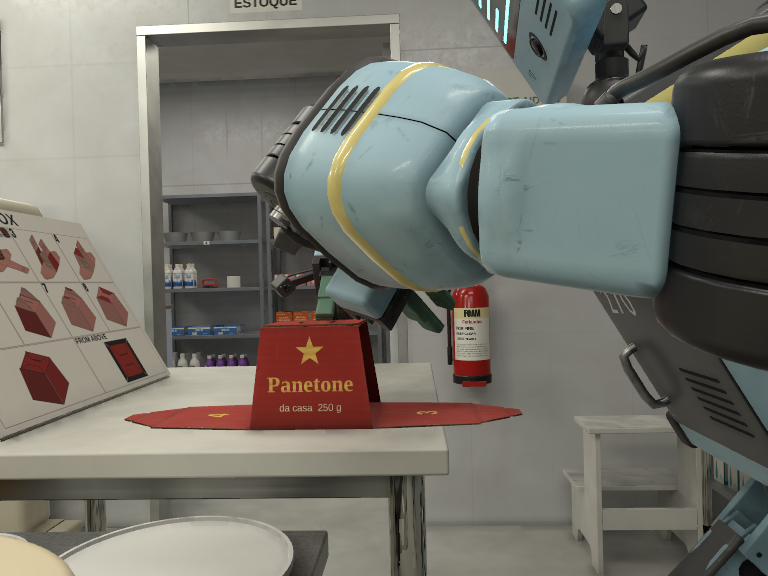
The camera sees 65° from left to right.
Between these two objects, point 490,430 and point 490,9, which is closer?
point 490,9

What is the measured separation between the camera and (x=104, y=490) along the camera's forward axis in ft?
1.937

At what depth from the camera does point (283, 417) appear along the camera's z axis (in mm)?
629

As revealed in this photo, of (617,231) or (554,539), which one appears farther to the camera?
(554,539)

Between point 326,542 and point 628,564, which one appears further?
point 628,564

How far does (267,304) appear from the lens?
18.197 feet

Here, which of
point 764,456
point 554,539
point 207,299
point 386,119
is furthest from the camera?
point 207,299

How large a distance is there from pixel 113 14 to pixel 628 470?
2.792 metres

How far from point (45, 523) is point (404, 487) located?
2.478 meters

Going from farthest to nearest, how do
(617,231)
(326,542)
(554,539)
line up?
(554,539) → (326,542) → (617,231)

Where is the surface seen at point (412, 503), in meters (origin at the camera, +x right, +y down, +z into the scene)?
(0.027, 0.202, 0.568)

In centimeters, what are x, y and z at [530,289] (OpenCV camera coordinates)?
(59.4, 0.6, 245.8)

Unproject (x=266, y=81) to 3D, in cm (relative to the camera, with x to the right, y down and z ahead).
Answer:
(-107.3, -188.5, 553.0)

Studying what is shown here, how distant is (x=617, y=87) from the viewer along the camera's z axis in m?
0.225

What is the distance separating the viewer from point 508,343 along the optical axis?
2.464 m

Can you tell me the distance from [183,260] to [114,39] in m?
3.228

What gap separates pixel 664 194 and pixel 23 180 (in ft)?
9.499

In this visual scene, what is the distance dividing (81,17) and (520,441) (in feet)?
8.322

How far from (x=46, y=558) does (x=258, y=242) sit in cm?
494.8

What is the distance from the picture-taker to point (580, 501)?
7.358 ft

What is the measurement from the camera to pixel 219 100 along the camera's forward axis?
555.3 centimetres

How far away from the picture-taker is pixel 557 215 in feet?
0.719

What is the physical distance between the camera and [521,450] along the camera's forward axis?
2465 mm
